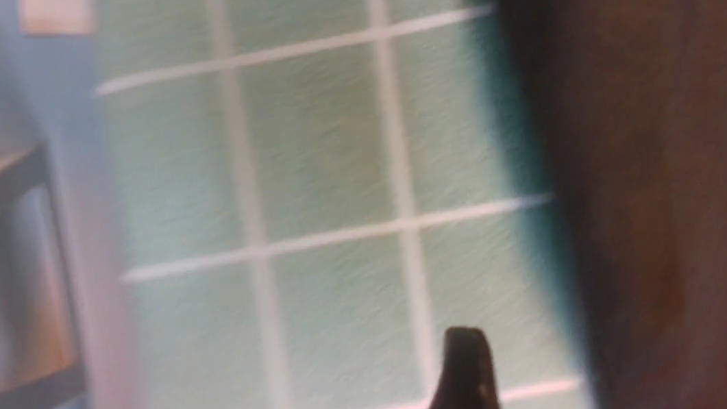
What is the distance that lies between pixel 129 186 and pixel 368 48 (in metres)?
0.074

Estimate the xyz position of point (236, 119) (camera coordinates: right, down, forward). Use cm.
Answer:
(-3.4, -2.3, 16.8)

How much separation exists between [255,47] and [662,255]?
0.393 ft

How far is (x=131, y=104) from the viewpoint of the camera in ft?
0.561

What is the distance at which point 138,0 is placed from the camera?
17.0 cm

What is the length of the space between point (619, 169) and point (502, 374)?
62 millimetres

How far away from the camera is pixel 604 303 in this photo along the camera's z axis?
0.523 feet

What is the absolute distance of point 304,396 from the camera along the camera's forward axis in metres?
0.168

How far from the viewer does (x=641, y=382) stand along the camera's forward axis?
159mm

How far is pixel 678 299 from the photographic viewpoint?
15.7 centimetres

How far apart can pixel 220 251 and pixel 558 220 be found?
0.295 feet

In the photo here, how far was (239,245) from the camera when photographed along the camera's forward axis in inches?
6.64

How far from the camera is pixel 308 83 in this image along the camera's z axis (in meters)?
0.166

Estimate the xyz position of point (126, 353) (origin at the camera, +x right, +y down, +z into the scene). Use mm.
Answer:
(-64, 41, 173)

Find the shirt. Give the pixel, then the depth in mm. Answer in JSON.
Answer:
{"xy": [664, 160], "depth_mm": 157}
